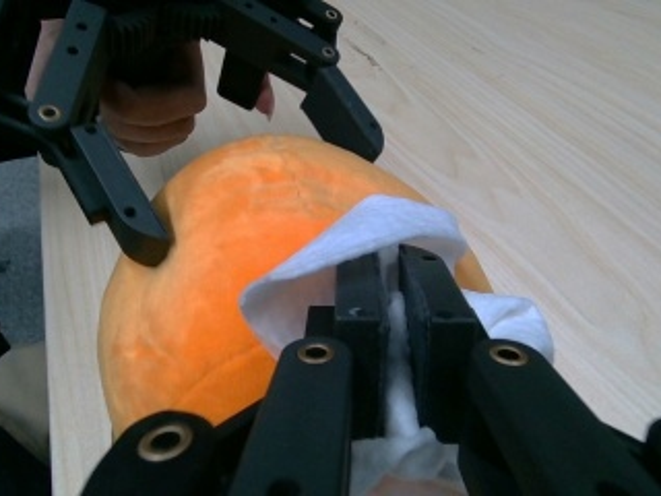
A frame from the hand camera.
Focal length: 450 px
Prompt: Calculate the distance from the folded white wipe seen at [385, 228] to the point at [519, 81]. No need to be exact.
Response: Approx. 11 inches.

Prompt: The point at [71, 308] to the point at [253, 218], how far? No need to be exact.
Response: Approx. 7 inches.

Prompt: How long would a straight line from the point at [370, 253] to the point at [106, 435] be? No need to be exact.
Response: Approx. 6 inches.

Prompt: Which has the larger depth value, the point at [389, 298] or the point at [71, 308]?
Response: The point at [71, 308].

Prompt: nearer the camera? the point at [519, 81] or the folded white wipe seen at [385, 228]
Response: The folded white wipe seen at [385, 228].

Prompt: How much distance separates the camera from the point at [106, 435]? No need to be exact.
Response: Approx. 7 inches.

Prompt: In terms of distance to the camera, which is greater: the point at [420, 397] or the point at [253, 218]?
Response: The point at [253, 218].

